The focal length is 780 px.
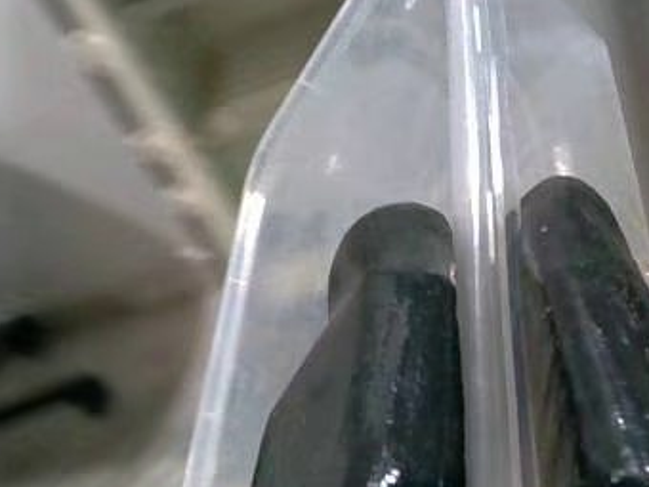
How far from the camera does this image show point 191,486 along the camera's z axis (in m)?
0.14

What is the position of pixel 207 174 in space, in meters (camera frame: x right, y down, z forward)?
(-0.142, -0.086, 0.975)

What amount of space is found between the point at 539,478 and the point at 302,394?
0.89 inches

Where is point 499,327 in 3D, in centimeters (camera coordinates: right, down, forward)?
(1.8, 0.8, 7.7)

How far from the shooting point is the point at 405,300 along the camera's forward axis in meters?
0.07

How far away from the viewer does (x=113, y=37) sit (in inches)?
34.27

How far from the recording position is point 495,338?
76 mm

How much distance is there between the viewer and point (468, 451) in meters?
0.07

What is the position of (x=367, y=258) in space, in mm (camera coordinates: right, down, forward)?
(5, 2, 80)

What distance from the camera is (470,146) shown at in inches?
3.79

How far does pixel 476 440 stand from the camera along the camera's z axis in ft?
0.23

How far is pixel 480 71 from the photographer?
10.4 centimetres

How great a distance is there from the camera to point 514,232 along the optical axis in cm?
8.8
